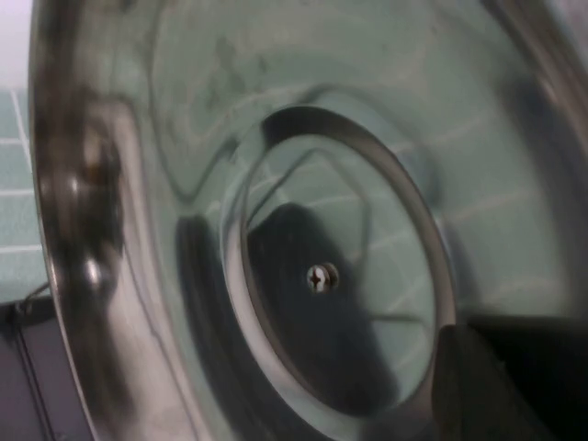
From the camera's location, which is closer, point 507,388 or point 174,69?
point 507,388

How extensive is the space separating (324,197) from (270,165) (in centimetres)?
2.6

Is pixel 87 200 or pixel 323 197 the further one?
pixel 87 200

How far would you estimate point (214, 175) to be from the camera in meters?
0.211

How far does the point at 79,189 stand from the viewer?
0.229 m

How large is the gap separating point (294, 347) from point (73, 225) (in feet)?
0.335

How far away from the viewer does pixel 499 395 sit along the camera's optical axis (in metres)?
0.083

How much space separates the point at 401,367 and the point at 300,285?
4.9 centimetres

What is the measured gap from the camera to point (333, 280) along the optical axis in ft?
0.594

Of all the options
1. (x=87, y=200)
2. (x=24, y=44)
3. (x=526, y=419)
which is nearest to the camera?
(x=526, y=419)

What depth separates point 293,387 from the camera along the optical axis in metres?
0.201

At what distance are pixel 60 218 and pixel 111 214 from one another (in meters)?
0.020

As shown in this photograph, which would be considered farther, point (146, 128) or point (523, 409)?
point (146, 128)

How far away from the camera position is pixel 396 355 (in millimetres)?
161

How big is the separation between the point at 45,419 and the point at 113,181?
17.4 cm

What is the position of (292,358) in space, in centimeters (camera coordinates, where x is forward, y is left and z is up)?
(20.3, -0.1, -4.8)

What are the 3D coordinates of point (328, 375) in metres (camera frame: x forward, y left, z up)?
(0.188, -0.013, -0.050)

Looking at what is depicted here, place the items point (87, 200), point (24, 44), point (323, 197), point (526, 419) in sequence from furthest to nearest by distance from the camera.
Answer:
point (24, 44) → point (87, 200) → point (323, 197) → point (526, 419)

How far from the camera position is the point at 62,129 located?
8.66 inches

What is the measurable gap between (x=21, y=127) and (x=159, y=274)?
272 millimetres

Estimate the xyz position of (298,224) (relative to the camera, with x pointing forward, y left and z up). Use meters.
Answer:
(0.189, -0.003, 0.001)

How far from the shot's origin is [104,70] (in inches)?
7.78

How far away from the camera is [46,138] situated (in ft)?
0.725
